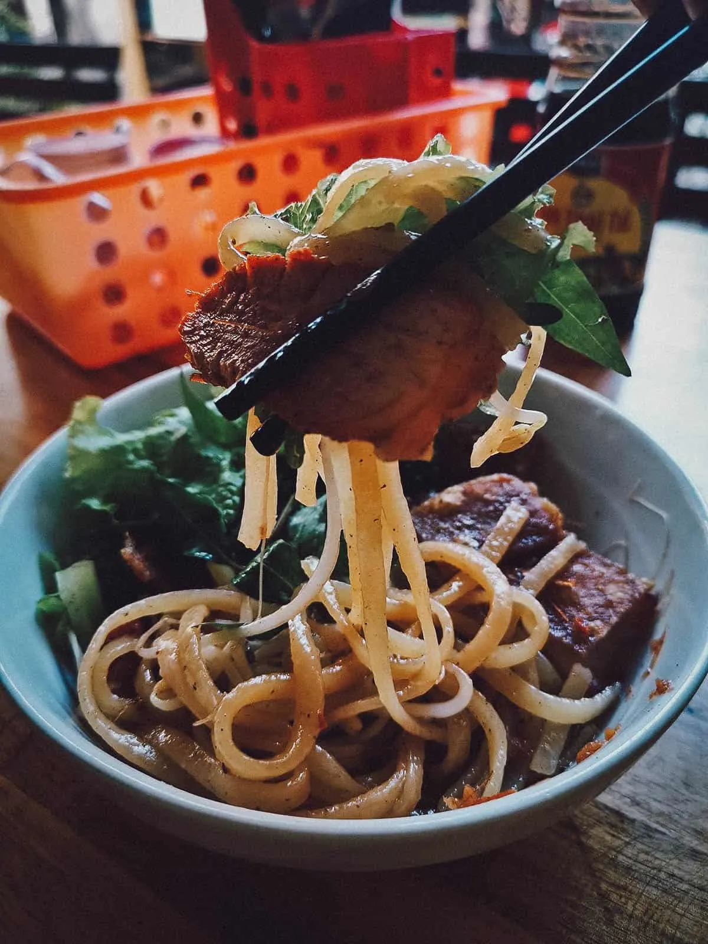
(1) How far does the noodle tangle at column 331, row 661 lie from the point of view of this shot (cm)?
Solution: 26.9 centimeters
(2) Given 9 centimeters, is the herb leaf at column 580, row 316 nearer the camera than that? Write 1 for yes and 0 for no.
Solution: 0
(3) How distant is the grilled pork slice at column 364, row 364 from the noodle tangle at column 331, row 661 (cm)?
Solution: 9.2 centimeters
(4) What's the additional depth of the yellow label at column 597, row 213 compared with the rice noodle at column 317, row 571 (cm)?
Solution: 15.5 centimeters
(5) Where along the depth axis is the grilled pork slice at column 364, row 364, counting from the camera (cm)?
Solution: 20.5 centimeters
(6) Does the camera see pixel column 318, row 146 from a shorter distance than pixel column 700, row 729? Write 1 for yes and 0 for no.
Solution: 0
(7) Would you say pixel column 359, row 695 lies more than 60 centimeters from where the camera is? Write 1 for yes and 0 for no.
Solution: 0
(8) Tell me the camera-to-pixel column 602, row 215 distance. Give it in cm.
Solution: 40.0 centimeters
